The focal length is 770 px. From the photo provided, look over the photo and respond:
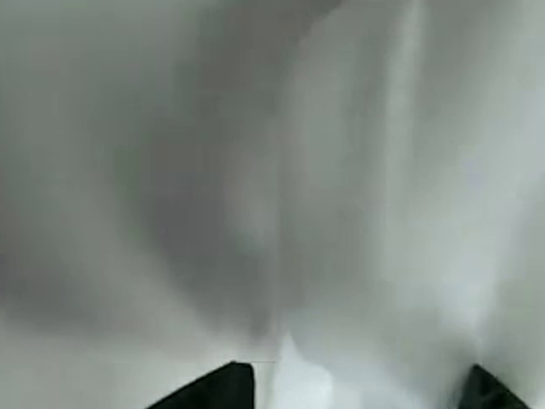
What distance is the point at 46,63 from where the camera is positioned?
0.117 m

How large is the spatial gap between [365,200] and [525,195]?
0.024 metres

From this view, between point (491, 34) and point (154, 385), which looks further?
point (154, 385)

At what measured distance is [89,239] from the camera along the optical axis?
0.128 m

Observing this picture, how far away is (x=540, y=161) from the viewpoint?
117 millimetres

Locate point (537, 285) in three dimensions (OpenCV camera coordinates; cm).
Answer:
(4.3, 1.3, 12.5)

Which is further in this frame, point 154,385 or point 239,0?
point 154,385

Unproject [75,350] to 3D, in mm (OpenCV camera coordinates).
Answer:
(-35, 26, 136)

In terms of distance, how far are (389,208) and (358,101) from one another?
18 millimetres

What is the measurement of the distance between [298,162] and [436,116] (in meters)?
0.021

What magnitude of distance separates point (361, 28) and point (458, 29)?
0.013m

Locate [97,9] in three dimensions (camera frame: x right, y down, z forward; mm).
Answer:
(-25, -28, 113)

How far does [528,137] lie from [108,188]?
6.5 cm

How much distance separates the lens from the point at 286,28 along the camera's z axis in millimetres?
113

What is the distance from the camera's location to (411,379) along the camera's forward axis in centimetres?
13.0

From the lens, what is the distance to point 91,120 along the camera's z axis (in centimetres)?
12.0

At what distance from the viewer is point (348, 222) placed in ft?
0.397

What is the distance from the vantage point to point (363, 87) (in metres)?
0.113

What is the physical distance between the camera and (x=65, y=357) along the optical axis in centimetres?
13.7
